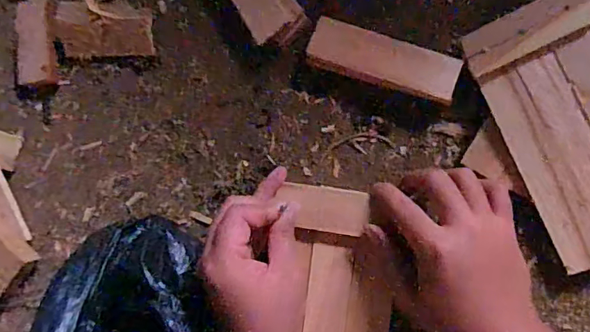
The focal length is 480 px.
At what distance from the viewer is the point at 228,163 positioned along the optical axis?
0.451m

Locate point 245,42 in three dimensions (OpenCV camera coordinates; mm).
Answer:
(-43, -111, 453)

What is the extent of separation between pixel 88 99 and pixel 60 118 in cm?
3.4

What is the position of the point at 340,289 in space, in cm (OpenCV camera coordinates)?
(4.0, 10.6, 40.4)

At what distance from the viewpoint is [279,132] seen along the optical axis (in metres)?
0.441

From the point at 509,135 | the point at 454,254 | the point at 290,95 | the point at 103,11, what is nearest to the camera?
the point at 454,254

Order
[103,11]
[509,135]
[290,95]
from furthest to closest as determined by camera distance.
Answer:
[103,11]
[290,95]
[509,135]

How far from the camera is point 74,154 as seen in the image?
0.487 meters

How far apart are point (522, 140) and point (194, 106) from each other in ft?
0.962

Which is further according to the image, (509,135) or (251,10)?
(251,10)

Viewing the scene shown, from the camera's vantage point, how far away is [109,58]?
19.23 inches

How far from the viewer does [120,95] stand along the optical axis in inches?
19.06

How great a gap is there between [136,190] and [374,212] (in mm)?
230

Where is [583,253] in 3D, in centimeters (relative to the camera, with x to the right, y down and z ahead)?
(22.6, 6.8, 35.2)

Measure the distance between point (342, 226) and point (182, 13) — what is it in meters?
0.254

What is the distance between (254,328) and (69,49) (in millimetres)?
323

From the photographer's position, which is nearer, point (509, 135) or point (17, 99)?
point (509, 135)

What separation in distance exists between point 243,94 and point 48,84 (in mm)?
194

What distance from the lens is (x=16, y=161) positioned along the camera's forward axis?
48.8 centimetres

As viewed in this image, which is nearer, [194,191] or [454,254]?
[454,254]

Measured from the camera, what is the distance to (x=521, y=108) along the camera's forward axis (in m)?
0.374

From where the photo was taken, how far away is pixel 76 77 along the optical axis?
49.0cm

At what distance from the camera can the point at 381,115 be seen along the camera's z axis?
41.9 centimetres
